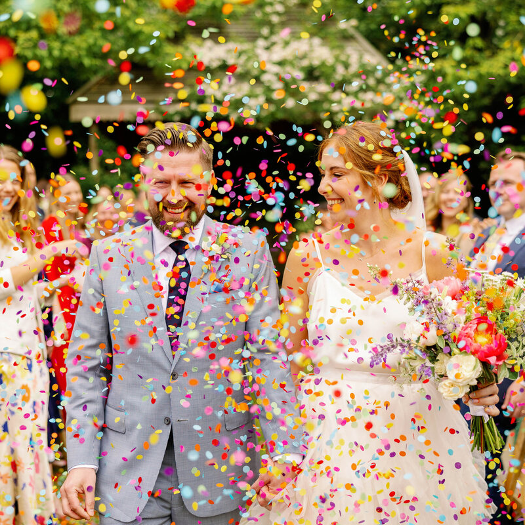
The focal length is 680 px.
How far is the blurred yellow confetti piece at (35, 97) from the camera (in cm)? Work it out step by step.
Edges: (27, 85), (39, 111)
Actual size ≈ 12.2 cm
Size in pixels = √((39 - 27)² + (111 - 85)²) = 29 px
Depth = focal length · actual size / size in pixels = 680 · 12.2 / 29 = 286.1 cm
